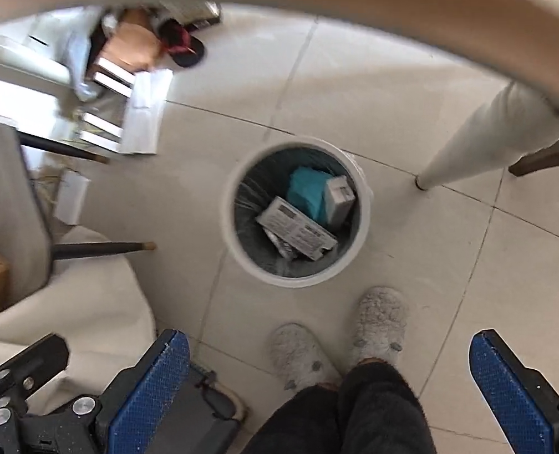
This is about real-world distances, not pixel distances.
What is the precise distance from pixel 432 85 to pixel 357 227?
478 millimetres

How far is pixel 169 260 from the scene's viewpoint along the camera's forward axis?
898mm

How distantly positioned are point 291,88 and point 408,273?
0.542 metres

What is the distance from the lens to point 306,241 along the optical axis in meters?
0.659

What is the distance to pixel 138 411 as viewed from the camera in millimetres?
74

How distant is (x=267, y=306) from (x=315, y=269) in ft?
0.954

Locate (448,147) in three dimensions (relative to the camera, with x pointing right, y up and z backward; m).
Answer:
(0.242, 0.119, -0.444)

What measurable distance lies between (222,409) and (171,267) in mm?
396

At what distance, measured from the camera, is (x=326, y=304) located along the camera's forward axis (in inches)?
31.30

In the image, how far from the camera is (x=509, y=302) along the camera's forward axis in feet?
2.238

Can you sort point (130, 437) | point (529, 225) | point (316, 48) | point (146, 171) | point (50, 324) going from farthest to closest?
point (146, 171), point (316, 48), point (529, 225), point (50, 324), point (130, 437)

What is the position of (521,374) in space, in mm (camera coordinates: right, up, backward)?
(64, -40, -69)

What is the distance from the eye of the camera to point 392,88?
764 mm

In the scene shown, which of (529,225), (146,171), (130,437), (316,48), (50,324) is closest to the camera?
(130,437)

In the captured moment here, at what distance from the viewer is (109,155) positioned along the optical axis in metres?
0.961

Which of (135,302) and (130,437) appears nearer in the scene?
(130,437)

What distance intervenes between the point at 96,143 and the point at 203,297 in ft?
1.696

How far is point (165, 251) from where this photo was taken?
0.902 metres

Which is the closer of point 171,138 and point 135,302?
point 135,302

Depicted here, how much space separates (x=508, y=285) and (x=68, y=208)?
1285 millimetres

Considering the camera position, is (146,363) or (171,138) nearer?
(146,363)

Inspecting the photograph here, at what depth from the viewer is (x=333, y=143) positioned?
31.41 inches

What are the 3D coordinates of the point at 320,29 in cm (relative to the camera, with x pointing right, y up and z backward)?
(9.5, 53.6, -81.3)
